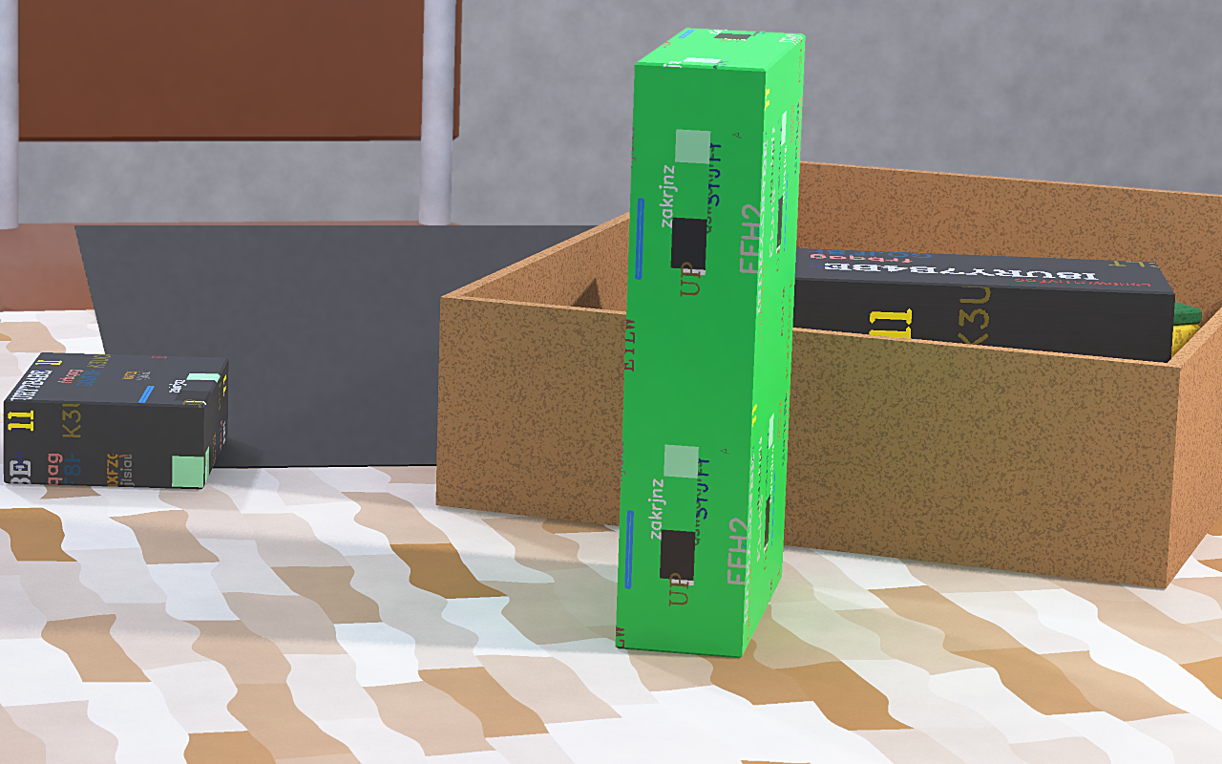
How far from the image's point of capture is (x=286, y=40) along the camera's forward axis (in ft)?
10.306

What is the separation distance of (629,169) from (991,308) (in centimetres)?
387.5

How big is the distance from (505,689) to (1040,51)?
4323 millimetres

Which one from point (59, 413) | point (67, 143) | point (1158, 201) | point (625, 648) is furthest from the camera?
point (67, 143)

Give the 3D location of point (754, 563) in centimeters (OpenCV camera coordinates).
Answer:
(4.5, 5.6, 111.8)

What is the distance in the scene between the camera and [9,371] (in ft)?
4.846

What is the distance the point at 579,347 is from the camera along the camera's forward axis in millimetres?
1248

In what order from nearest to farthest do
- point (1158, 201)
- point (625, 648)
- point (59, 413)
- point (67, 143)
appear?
point (625, 648), point (59, 413), point (1158, 201), point (67, 143)

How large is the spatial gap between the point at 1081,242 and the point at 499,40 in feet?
11.750

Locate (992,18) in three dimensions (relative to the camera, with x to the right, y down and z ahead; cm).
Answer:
(55.7, -53.0, 526.9)

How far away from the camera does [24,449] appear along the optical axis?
1.285m

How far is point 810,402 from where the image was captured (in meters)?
1.225

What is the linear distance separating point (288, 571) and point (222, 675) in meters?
0.120

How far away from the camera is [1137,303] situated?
1.323m

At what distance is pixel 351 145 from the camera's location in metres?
5.088

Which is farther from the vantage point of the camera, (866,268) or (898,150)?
(898,150)

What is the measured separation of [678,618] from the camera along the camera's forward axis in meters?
1.103

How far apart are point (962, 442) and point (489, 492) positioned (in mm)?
172

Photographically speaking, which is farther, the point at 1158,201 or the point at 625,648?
the point at 1158,201

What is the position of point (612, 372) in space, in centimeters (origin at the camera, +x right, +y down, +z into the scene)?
(0.0, -0.3, 124.6)

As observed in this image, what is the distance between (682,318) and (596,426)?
173mm

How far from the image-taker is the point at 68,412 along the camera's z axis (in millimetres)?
1282

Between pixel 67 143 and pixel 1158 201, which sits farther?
pixel 67 143
